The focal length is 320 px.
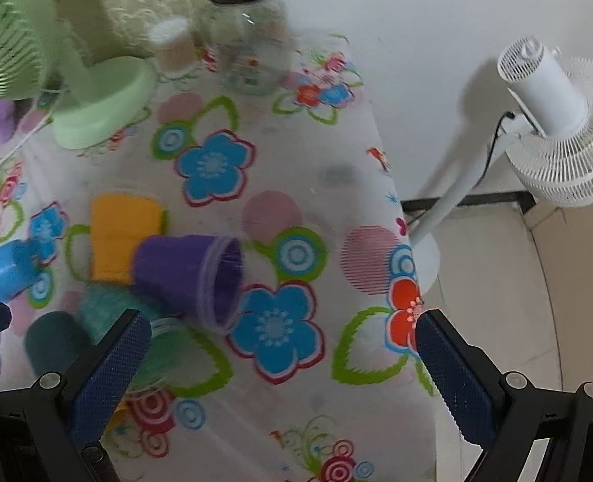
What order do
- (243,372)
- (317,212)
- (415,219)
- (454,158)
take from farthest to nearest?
(415,219), (454,158), (317,212), (243,372)

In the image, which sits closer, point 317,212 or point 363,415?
point 363,415

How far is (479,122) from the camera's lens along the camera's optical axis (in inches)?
24.36

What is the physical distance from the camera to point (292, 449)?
215 mm

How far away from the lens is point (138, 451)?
0.209 meters

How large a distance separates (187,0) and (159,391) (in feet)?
1.538

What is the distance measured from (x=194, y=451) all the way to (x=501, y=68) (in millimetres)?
607

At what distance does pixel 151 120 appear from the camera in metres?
0.338

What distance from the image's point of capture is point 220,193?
29.9 cm

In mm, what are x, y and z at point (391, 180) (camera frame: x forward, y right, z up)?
(306, 96, 60)

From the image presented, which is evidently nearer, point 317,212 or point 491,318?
point 317,212

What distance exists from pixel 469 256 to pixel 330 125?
36.04 inches

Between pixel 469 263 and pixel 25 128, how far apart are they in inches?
49.89

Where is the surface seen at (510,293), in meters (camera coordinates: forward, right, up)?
(0.958, 0.787, -0.205)

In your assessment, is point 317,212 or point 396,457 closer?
point 396,457

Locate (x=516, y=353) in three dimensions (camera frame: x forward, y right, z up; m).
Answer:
(0.881, 0.786, -0.414)

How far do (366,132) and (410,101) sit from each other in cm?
32.3

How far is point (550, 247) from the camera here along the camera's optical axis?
0.932 m

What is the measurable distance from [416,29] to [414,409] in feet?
1.704

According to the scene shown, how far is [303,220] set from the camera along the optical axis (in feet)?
0.943

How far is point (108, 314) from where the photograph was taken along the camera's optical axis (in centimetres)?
19.8

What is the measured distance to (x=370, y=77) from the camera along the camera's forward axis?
499 mm

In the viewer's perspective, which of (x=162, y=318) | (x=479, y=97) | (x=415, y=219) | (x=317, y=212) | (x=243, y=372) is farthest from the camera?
(x=415, y=219)
